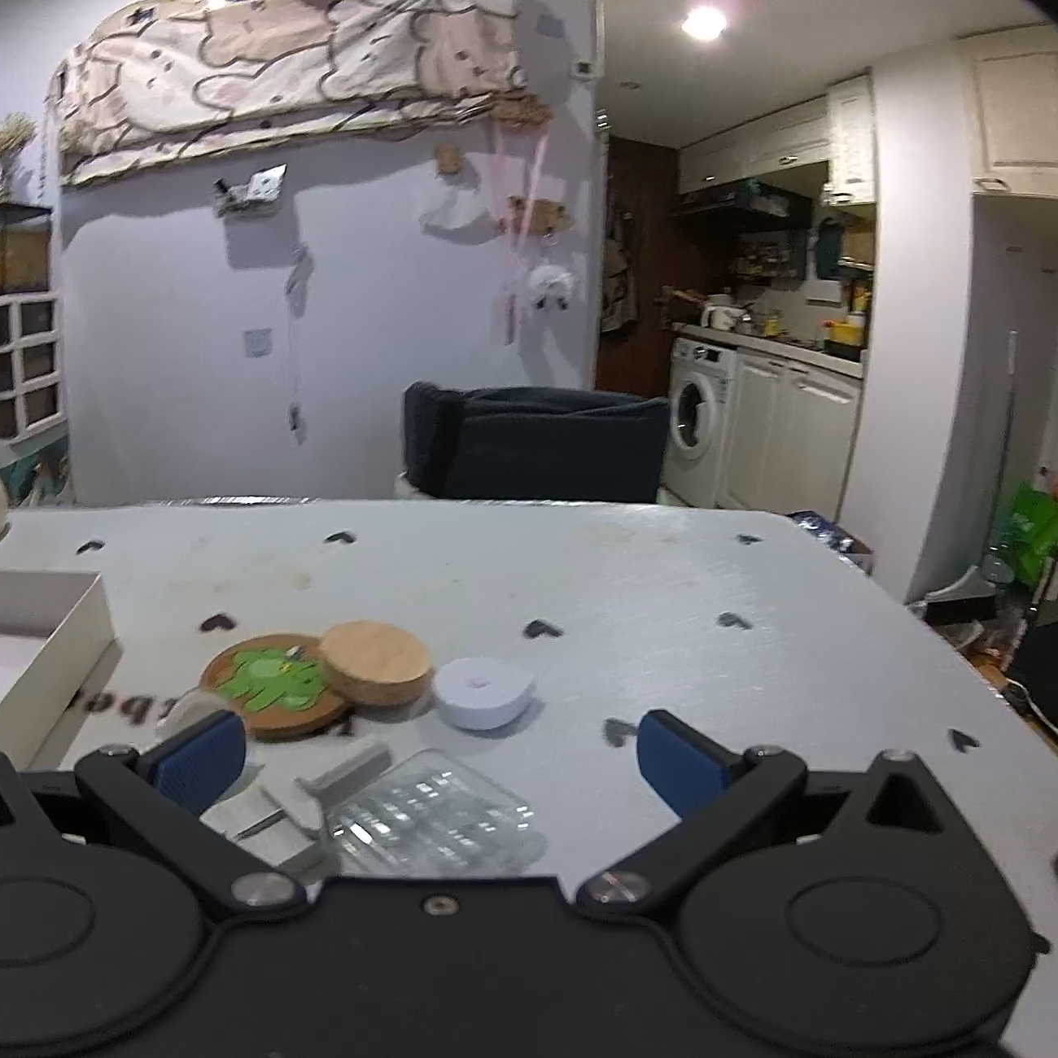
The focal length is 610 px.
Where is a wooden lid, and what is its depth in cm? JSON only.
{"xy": [376, 661], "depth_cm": 35.1}
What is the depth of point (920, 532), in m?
1.327
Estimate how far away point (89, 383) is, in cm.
113.0
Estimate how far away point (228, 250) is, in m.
1.042
